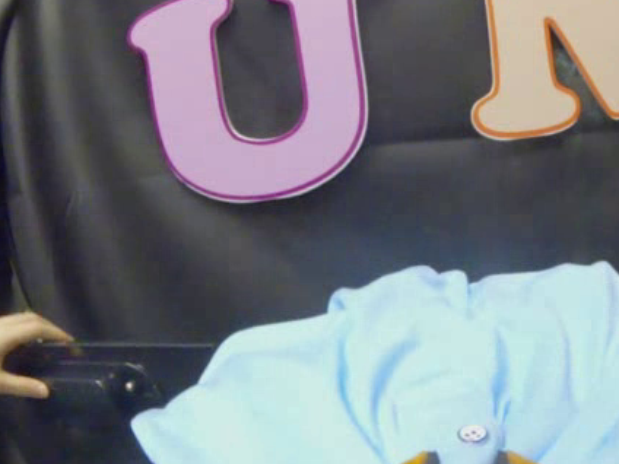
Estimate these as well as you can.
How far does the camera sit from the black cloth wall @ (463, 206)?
465 mm
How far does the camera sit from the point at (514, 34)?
393 mm
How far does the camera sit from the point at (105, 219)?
583 mm
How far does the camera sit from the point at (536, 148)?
427 mm
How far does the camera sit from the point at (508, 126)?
424 mm
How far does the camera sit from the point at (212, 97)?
504 mm
